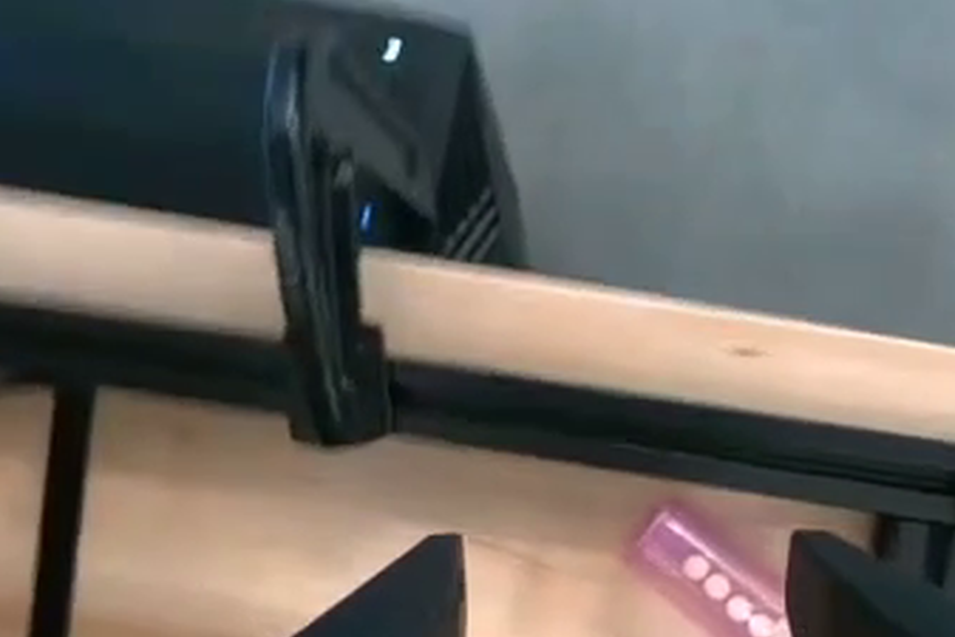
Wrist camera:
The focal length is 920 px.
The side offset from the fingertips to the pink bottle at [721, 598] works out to 3.4 centimetres to the right.
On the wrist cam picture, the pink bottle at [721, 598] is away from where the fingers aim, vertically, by 7.8 centimetres down.
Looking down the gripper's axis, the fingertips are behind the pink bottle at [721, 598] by 11.6 centimetres.
